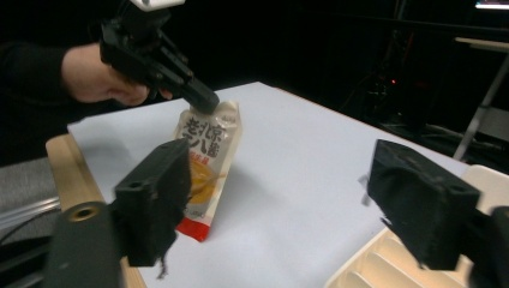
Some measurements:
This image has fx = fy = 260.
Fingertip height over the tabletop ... 17.6 centimeters.
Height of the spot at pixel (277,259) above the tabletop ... 0.0 centimeters.
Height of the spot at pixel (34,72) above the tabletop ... 15.4 centimeters.
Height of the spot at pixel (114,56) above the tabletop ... 17.9 centimeters.
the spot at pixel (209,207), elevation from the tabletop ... 2.9 centimeters.
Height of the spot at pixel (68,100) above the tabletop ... 11.9 centimeters.
